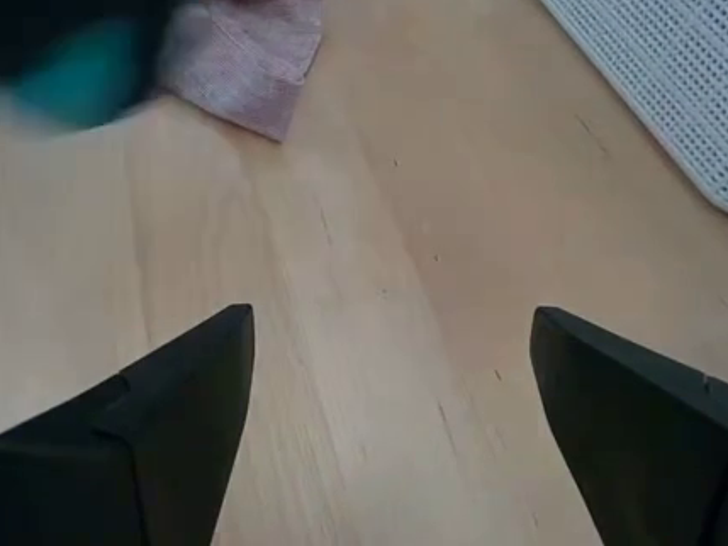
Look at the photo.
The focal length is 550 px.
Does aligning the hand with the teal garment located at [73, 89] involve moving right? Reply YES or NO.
NO
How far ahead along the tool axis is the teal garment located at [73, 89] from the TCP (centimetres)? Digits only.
13.7
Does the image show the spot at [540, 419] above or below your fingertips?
below
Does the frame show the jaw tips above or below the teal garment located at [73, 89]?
below
